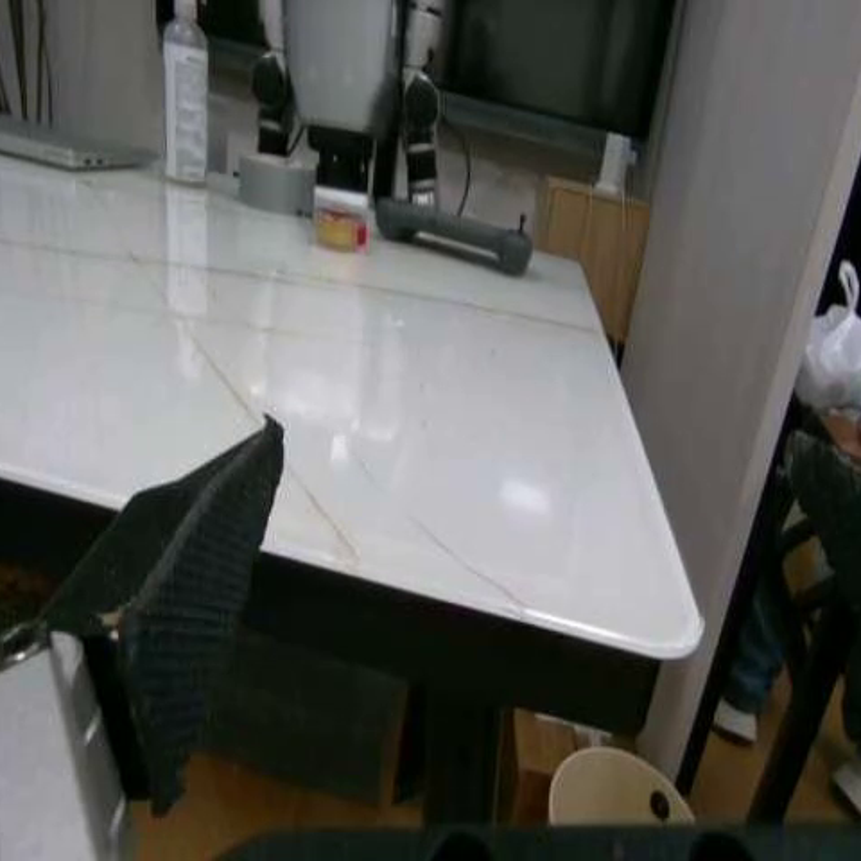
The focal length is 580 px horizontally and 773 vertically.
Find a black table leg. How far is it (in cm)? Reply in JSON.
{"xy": [463, 727], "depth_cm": 32.5}
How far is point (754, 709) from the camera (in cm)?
135.2
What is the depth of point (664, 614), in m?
0.245
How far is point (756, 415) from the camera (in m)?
0.754
